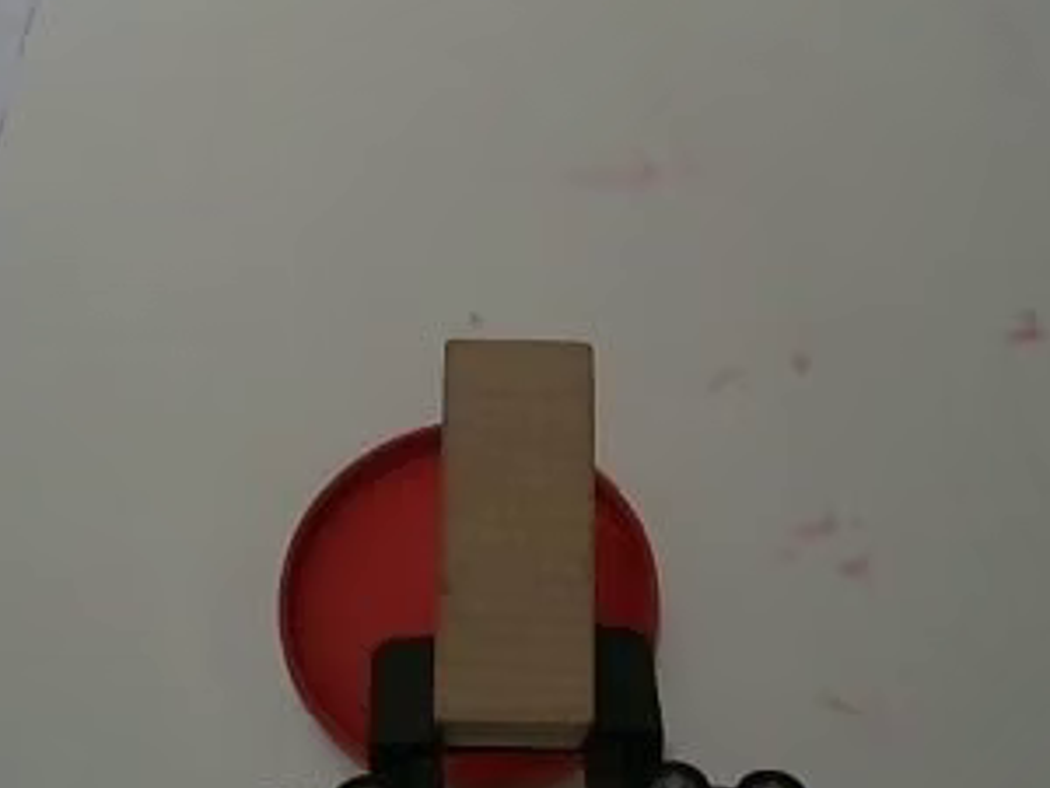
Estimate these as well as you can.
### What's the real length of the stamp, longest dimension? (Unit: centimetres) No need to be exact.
It measures roughly 5 centimeters.

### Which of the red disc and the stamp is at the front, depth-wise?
The stamp is the nearer one.

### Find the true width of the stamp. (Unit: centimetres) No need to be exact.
2 centimeters

